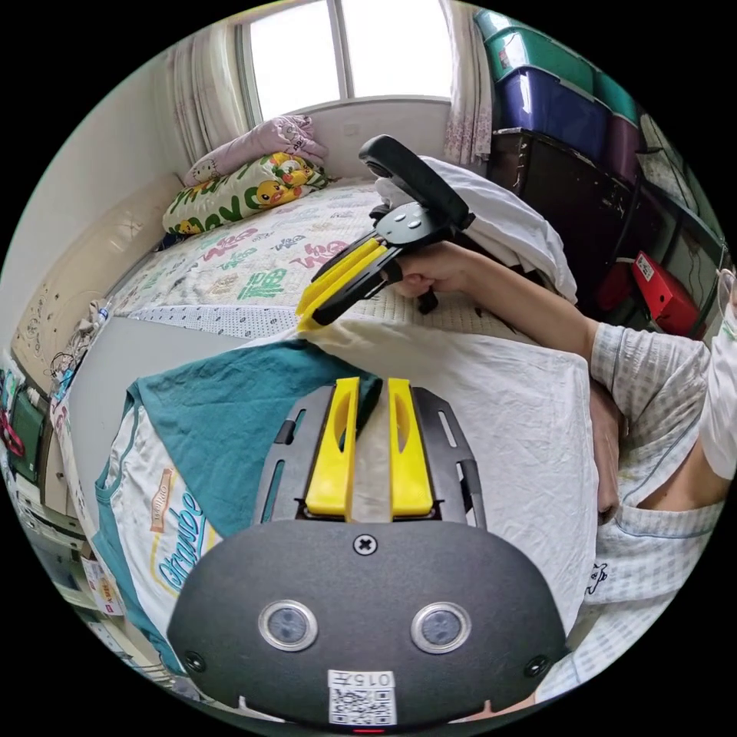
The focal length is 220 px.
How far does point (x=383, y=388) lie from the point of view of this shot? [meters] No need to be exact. The camera is 0.25 m from point (x=383, y=388).
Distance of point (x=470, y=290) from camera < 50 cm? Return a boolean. True
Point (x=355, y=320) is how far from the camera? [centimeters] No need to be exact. Somewhere near 32 cm.
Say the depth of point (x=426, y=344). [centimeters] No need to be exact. Its depth is about 28 cm.
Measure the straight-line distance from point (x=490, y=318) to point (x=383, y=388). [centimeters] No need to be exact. Around 23 cm, point to point.
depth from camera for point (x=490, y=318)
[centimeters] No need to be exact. Maybe 32 cm.
